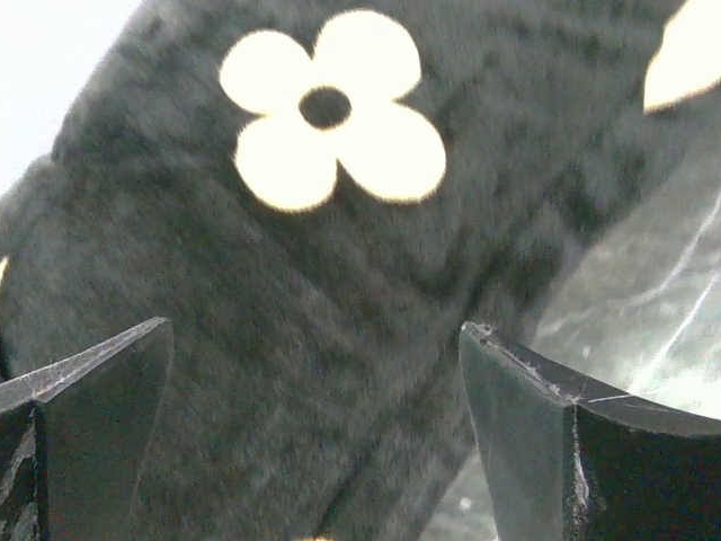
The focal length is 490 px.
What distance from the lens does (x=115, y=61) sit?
28.6 cm

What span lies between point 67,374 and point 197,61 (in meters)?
0.205

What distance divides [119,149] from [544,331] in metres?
0.290

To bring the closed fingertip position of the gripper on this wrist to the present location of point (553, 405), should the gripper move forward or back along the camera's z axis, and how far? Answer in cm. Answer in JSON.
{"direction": "back", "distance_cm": 6.2}

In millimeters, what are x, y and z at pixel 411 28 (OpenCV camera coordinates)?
(23, -112, 226)

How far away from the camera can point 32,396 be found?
8.3cm

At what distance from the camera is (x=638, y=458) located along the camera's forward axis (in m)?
0.064

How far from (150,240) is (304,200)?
77 mm

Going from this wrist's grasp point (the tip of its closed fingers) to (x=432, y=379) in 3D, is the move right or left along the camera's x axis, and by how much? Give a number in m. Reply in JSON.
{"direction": "right", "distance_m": 0.046}

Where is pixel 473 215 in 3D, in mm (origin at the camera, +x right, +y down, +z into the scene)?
(51, -25, 224)

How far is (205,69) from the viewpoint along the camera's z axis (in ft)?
0.803

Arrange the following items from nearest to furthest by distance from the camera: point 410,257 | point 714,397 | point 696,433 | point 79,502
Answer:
1. point 696,433
2. point 79,502
3. point 410,257
4. point 714,397

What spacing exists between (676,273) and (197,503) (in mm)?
307

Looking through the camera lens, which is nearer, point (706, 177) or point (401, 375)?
point (401, 375)

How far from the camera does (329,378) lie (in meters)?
0.222

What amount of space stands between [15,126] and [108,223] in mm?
515

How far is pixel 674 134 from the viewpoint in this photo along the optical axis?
0.245 metres

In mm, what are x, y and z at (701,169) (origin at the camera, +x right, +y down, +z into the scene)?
(220, -65, 325)

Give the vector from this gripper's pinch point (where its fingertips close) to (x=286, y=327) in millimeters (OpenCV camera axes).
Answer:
(-20, 8, 73)

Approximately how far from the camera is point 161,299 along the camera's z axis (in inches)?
8.77

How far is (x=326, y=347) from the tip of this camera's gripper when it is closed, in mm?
75

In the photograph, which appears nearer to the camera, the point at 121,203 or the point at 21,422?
the point at 21,422

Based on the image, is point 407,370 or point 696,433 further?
point 407,370

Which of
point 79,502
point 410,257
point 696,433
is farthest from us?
point 410,257

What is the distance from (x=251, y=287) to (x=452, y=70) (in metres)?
0.136

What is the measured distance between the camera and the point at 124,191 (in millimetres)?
237

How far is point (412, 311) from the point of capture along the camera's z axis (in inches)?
8.79
